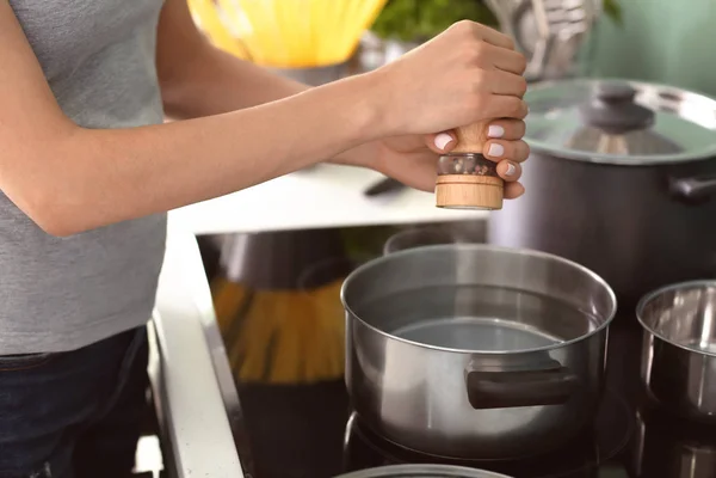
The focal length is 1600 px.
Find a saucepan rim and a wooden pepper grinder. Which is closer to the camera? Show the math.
Saucepan rim: pixel (481, 247), depth ≈ 133.9 cm
Wooden pepper grinder: pixel (469, 173), depth ≈ 117.5 cm
Depths: 117.5 < 133.9
Answer: wooden pepper grinder
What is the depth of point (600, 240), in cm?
138.9
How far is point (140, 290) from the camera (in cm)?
131.0
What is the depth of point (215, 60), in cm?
139.2
